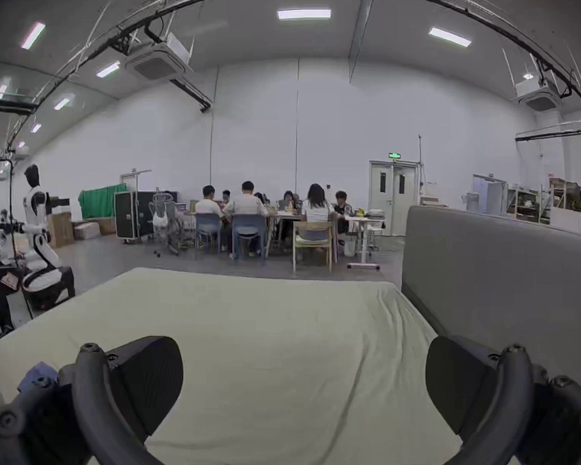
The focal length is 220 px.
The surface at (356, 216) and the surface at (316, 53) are 5.46m apart.
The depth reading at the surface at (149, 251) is 4.05m.
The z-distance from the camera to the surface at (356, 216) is 3.23m.
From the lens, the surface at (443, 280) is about 0.73m away.
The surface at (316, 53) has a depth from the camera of 5.08m.
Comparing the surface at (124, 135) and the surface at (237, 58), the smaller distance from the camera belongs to the surface at (237, 58).
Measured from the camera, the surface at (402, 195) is 5.80m away.
